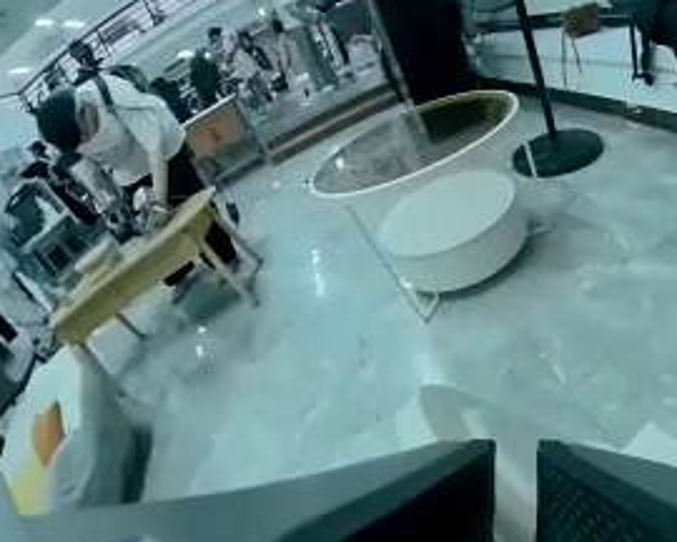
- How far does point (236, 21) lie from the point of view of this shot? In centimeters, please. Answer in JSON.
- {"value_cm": 588.0}
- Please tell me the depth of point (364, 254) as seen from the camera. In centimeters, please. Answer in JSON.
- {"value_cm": 160.2}
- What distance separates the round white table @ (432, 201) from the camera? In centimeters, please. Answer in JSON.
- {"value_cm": 120.5}
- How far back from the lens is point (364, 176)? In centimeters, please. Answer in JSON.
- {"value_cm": 99.0}
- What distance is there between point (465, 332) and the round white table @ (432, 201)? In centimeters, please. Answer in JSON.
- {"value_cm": 46.0}
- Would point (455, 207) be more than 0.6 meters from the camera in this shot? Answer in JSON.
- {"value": true}
